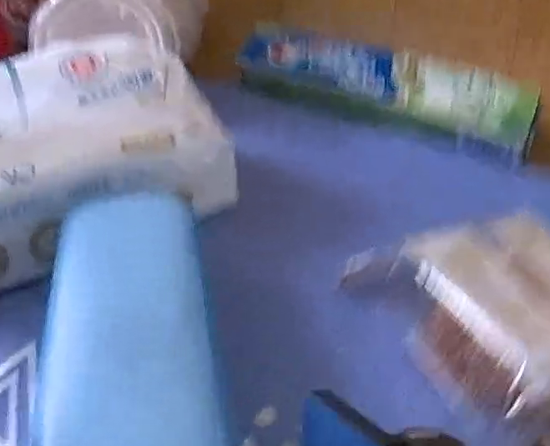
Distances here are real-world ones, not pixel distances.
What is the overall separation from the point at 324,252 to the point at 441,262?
0.06 m

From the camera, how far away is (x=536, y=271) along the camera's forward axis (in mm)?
209

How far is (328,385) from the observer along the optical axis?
20.1 cm

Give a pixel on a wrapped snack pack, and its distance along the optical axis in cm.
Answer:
(518, 327), 18.3 cm

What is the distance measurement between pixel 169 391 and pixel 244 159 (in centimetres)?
21.5

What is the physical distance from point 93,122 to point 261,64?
7.63 inches

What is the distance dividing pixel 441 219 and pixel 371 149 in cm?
7.7

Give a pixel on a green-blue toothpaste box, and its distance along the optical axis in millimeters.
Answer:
(393,85), 380 millimeters

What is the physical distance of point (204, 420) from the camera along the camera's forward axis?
0.415 feet

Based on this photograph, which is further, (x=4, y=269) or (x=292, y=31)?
(x=292, y=31)

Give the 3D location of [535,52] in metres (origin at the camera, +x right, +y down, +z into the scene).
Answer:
(0.177, -0.111, 0.377)

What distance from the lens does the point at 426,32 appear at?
1.363 ft

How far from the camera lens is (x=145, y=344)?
144mm

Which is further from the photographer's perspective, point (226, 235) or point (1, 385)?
point (226, 235)

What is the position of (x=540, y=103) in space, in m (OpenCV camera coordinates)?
(0.165, -0.072, 0.352)

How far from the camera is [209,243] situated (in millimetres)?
267

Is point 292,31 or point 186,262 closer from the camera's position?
point 186,262

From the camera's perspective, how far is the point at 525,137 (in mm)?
339

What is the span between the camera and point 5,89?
0.747 ft
